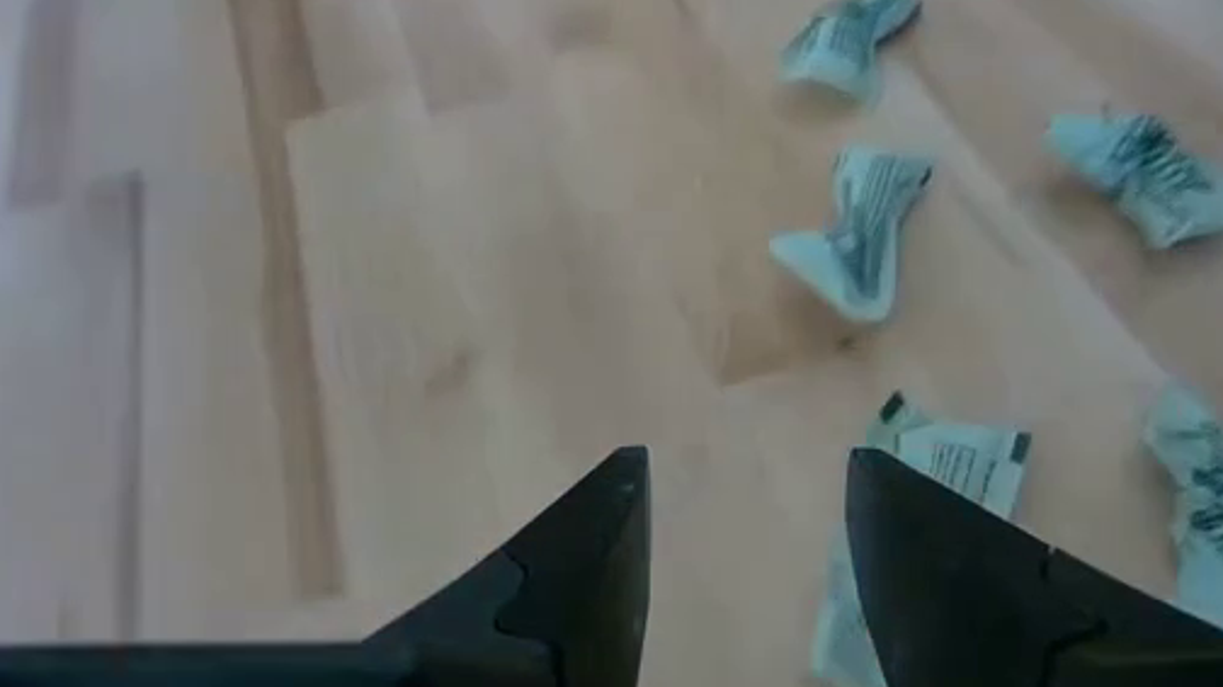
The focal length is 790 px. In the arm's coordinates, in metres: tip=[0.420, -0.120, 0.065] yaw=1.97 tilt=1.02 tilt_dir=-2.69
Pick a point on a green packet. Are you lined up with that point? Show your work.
Green packet: pixel (1187, 200)
Going straight down, the gripper lands at: (759, 611)
Error right in the picture ≈ 0.106 m
Error up in the picture ≈ 0.086 m
Picture right, in the arm's axes = (cos(yaw), sin(yaw)) = (cos(1.97), sin(1.97)) = (-0.389, 0.921)
Picture up, in the arm's axes = (-sin(yaw), cos(yaw)) = (-0.921, -0.389)
Move = error right · picture right + error up · picture up = 0.106 · (-0.389, 0.921) + 0.086 · (-0.921, -0.389) = (-0.120, 0.064) m
Goal = tip + move = (0.420, -0.120) + (-0.120, 0.064) = (0.300, -0.056) m
Distance to move = √((-0.120)² + 0.064²) = 0.136 m
Lined up (within 0.02 m)? 0.136 ≥ 0.02, so no
